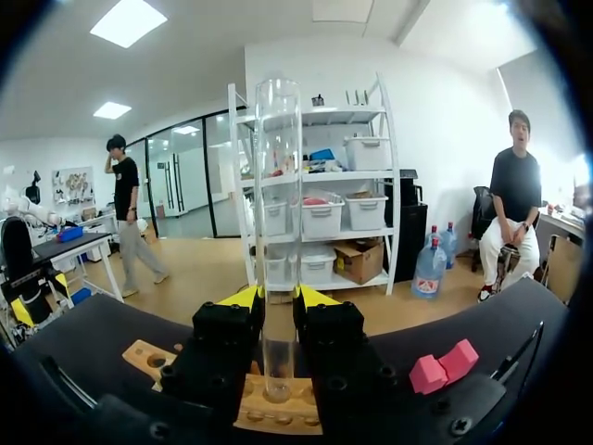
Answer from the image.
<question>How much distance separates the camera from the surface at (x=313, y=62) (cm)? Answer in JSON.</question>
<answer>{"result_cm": 148}</answer>
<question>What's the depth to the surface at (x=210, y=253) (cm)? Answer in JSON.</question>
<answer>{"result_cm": 275}</answer>
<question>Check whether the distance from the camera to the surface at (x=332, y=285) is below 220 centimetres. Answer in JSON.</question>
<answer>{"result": true}</answer>
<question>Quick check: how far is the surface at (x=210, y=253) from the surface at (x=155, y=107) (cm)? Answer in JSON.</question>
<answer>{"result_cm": 318}</answer>
